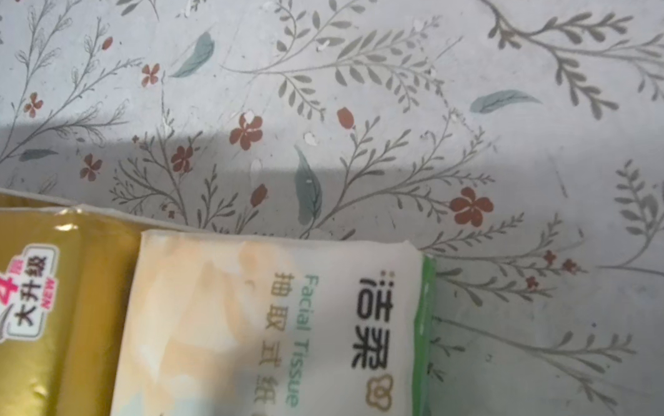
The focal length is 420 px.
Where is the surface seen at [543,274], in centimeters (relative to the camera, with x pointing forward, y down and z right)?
(13.9, 2.1, 7.4)

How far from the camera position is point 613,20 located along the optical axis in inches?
5.63

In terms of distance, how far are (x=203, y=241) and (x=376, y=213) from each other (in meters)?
0.07

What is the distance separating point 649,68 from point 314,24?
13.5cm

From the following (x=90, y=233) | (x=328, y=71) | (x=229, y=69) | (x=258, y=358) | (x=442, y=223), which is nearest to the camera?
(x=258, y=358)

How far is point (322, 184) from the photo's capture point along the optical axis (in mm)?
179

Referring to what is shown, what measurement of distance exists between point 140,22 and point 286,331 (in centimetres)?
19.8

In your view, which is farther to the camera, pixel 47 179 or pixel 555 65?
pixel 47 179

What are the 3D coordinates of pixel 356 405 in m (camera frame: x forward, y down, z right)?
(0.102, 0.045, 0.007)

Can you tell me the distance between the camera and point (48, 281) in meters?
0.13

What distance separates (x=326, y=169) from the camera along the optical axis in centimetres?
17.9

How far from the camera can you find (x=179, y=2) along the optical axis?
0.23 meters

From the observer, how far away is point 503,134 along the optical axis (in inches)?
5.99

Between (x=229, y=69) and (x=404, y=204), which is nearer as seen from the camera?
(x=404, y=204)

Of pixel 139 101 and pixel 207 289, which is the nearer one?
pixel 207 289

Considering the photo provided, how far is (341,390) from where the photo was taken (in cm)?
10.3

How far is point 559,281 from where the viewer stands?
137 mm

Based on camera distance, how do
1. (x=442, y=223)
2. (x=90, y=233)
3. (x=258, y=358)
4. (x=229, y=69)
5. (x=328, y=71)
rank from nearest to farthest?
(x=258, y=358) → (x=90, y=233) → (x=442, y=223) → (x=328, y=71) → (x=229, y=69)

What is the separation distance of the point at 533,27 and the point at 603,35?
24mm

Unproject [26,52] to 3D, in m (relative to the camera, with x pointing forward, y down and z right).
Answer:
(0.270, -0.087, -0.181)

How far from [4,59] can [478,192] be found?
29.5cm

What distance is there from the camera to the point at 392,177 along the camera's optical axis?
0.547ft

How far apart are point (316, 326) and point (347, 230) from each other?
66mm
